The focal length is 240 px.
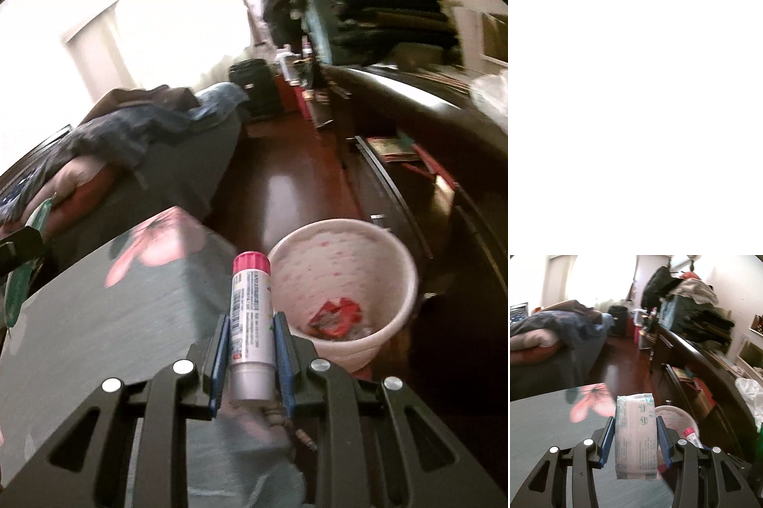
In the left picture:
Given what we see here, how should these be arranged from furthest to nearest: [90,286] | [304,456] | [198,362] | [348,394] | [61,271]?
[61,271] → [304,456] → [90,286] → [198,362] → [348,394]

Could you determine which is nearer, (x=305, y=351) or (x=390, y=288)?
(x=305, y=351)

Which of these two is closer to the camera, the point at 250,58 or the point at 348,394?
the point at 348,394

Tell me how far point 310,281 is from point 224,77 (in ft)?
9.41

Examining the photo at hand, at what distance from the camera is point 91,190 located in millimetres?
508

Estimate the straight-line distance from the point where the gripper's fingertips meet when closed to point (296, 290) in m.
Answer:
0.33

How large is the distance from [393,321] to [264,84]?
8.649 ft

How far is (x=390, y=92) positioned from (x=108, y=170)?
67.5 centimetres

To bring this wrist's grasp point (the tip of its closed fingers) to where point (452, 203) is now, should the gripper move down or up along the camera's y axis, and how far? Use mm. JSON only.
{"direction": "up", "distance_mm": 107}

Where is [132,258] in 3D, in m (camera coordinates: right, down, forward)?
(-0.185, 0.005, 0.334)

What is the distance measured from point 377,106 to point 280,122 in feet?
6.84

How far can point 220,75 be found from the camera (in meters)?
2.27

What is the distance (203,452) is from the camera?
0.427 ft

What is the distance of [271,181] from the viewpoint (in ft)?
4.68

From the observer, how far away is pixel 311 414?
61mm

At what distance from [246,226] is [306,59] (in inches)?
50.47

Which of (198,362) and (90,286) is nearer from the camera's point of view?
(198,362)

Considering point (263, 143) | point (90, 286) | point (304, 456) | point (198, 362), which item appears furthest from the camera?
point (263, 143)

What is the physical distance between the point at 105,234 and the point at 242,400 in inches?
26.96

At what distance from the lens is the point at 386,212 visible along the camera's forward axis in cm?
58.0

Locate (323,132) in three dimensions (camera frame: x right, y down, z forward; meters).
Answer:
(0.573, -1.009, 1.765)

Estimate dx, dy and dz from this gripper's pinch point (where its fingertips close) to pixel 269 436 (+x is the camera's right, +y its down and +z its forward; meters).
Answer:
(0.010, 0.098, 0.015)

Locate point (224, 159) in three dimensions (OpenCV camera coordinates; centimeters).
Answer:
(-17.1, -55.5, 132.0)

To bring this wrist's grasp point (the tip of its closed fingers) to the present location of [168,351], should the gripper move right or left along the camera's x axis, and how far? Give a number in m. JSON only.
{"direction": "left", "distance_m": 0.082}

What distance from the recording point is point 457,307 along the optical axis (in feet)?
0.81

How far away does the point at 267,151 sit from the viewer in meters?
1.76

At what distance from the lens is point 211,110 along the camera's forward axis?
108.7 centimetres
